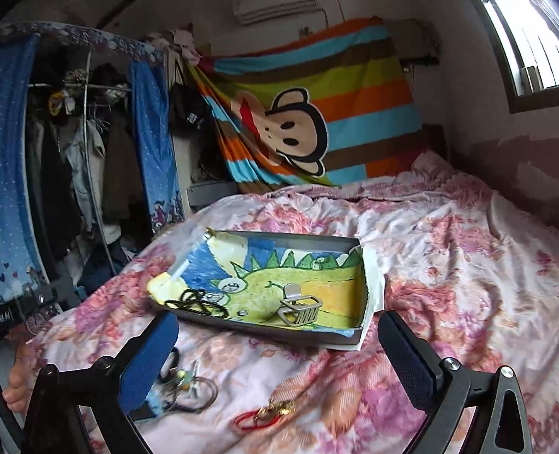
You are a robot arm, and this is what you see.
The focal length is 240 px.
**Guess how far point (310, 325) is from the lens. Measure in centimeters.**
31.0cm.

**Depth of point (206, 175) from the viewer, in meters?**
1.562m.

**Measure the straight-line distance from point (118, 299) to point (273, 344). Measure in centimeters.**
33.0cm.

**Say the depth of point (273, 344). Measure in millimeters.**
298mm.

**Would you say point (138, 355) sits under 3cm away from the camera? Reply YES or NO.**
NO.

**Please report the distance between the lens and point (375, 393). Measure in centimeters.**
18.5cm.

